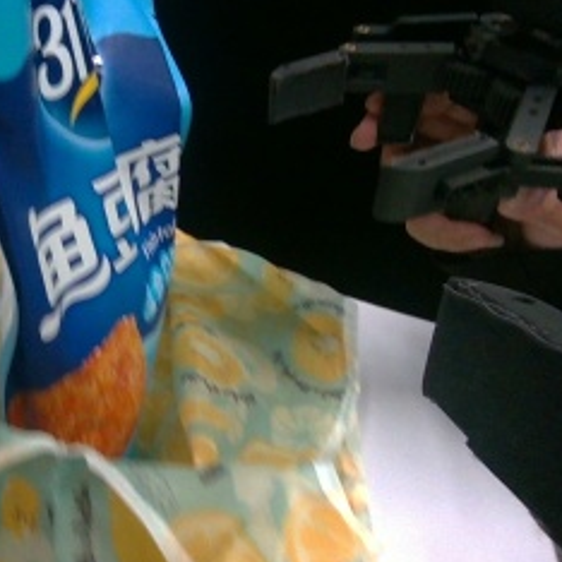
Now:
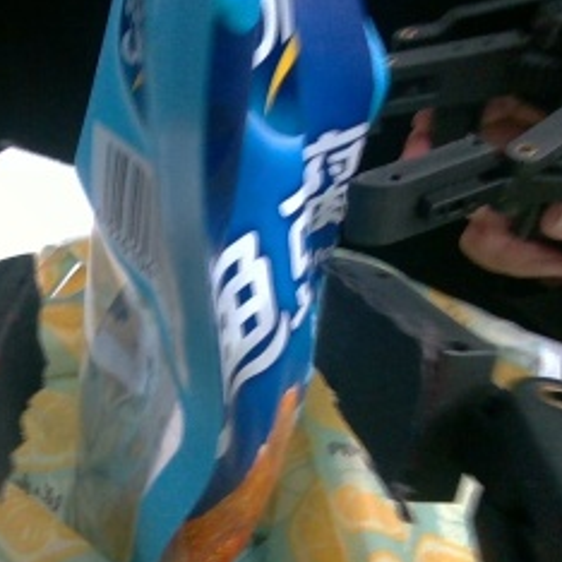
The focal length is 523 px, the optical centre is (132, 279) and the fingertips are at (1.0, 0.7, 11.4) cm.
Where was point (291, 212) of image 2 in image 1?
[104, 189]
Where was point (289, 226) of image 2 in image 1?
[103, 198]
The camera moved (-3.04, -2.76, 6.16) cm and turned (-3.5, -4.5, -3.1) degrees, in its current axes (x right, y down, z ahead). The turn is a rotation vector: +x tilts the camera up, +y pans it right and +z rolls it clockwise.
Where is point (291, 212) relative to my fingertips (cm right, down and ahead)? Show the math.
In image 1: (104, 189)
Lens distortion: small
With the camera's turn undone = (104, 189) rotated by (3.5, 4.5, 3.1) degrees = (151, 156)
Shift in x = 151 − 291 = -140 px
Pixels from centre = 151 − 132 = 19 px
Depth = (focal length × move right − pixels from centre × move ahead) ÷ shift = (523 × (-3.04) − 19 × 6.16) ÷ (-140) = (-1589.92 − 117.04) ÷ (-140) = -1706.96 ÷ (-140) = 12.2 cm
Right of the camera = (x − centre x) × depth ÷ focal length = (291 − 132) × 12.2 ÷ 523 = 3.7 cm
Down from the camera = (y − centre y) × depth ÷ focal length = (212 − 279) × 12.2 ÷ 523 = -1.6 cm
Offset = (right, down, depth) − fingertips = (3.7, -1.6, 12.2) − (1.0, 0.7, 11.4) = (2.7, -2.3, 0.8) cm
If I closed now, would that point be between the fingertips? no
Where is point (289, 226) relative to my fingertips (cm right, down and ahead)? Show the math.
In image 1: (103, 198)
Lens distortion: small
With the camera's turn undone = (103, 198) rotated by (3.5, 4.5, 3.1) degrees = (149, 165)
Shift in x = 149 − 289 = -140 px
Pixels from centre = 149 − 132 = 17 px
Depth = (focal length × move right − pixels from centre × move ahead) ÷ shift = (523 × (-3.04) − 17 × 6.16) ÷ (-140) = (-1589.92 − 104.72) ÷ (-140) = -1694.64 ÷ (-140) = 12.1 cm
Right of the camera = (x − centre x) × depth ÷ focal length = (289 − 132) × 12.1 ÷ 523 = 3.6 cm
Down from the camera = (y − centre y) × depth ÷ focal length = (226 − 279) × 12.1 ÷ 523 = -1.2 cm
Offset = (right, down, depth) − fingertips = (3.6, -1.2, 12.1) − (1.0, 0.7, 11.4) = (2.6, -1.9, 0.7) cm
If I closed now, would that point be between the fingertips? maybe
